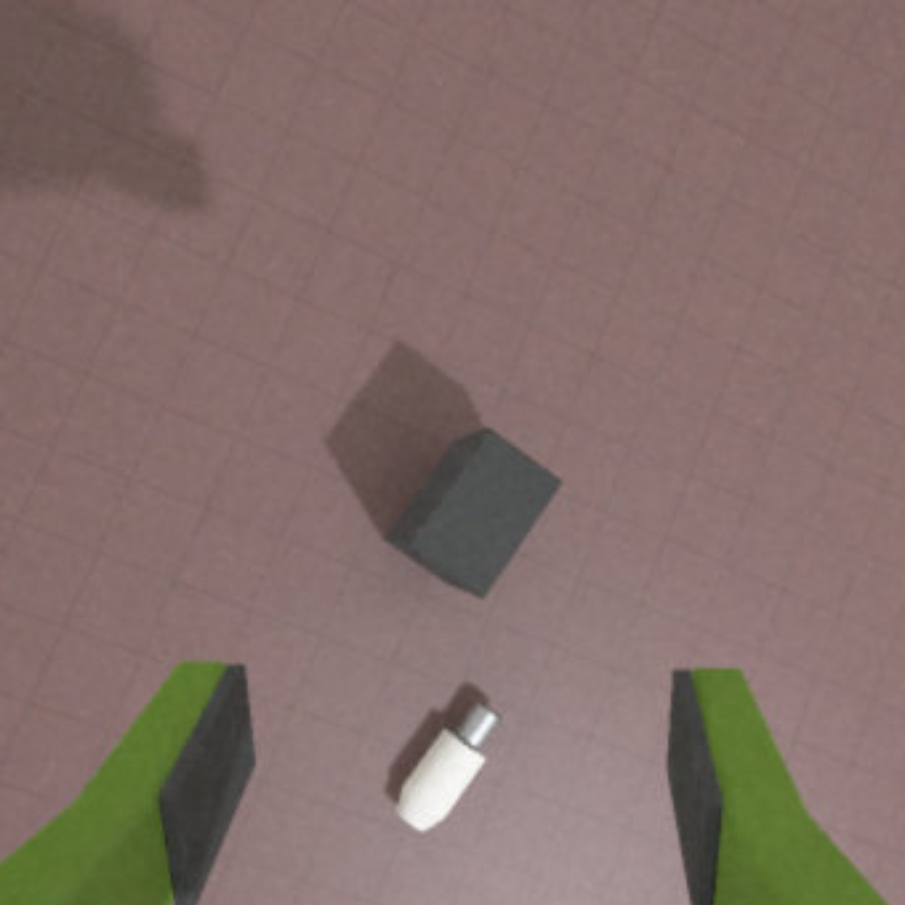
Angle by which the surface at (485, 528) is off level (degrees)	0
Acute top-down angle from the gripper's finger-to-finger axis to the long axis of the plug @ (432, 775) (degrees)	54
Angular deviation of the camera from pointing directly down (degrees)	11
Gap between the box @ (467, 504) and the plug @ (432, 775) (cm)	4
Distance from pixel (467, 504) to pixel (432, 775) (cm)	9
